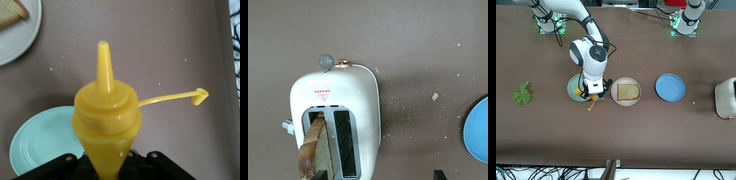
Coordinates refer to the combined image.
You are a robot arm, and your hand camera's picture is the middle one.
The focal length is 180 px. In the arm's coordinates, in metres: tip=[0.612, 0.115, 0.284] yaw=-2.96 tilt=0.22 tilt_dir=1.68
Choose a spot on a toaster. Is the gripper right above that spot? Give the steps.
Toaster: at (338, 113)
Spot straight below the gripper: (389, 95)
Offset right in the image ≈ -0.083 m
Offset up in the image ≈ 0.008 m (as if seen from straight overhead; perspective puts the point's pixel below the landing spot)
Image right, in the arm's axes = (cos(yaw), sin(yaw)) = (cos(-2.96), sin(-2.96)) = (-0.984, -0.181)
Image up, in the arm's axes = (-sin(yaw), cos(yaw)) = (0.181, -0.984)
Move = offset right × image right + offset up × image up = -0.083 × (-0.984, -0.181) + 0.008 × (0.181, -0.984) = (0.083, 0.007) m
New position = tip + move = (0.612, 0.115) + (0.083, 0.007) = (0.695, 0.122) m
Distance to move = √(0.083² + 0.007²) = 0.083 m
Lined up (within 0.02 m)? 0.083 ≥ 0.02, so no
